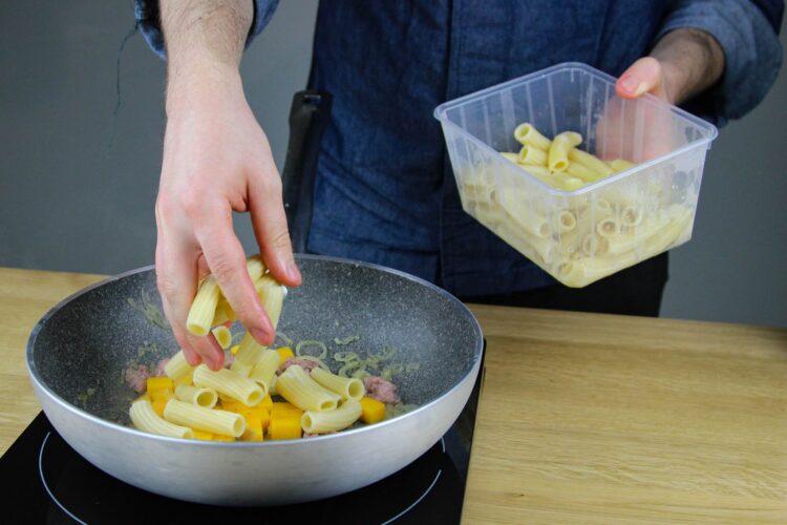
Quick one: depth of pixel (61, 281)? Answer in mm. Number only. 1049
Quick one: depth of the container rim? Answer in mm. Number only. 1006
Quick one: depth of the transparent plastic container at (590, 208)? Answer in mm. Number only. 862
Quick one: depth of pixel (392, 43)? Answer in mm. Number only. 1076
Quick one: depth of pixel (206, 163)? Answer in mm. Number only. 772
